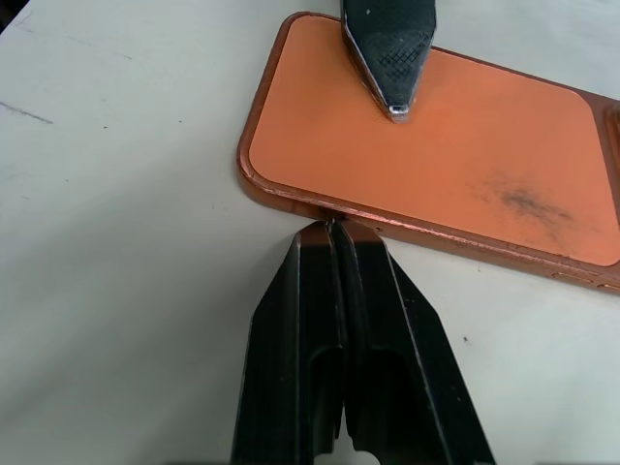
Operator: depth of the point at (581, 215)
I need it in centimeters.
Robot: Close to 10.8 cm.
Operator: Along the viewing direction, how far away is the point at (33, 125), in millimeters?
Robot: The point at (33, 125) sits about 106 mm away.
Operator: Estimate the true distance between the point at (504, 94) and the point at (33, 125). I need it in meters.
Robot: Estimated: 0.147 m.
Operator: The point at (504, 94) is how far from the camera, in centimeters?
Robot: 12.4 cm, roughly.
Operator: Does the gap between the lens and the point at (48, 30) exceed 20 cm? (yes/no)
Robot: no
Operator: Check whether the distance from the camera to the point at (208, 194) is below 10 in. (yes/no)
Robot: yes
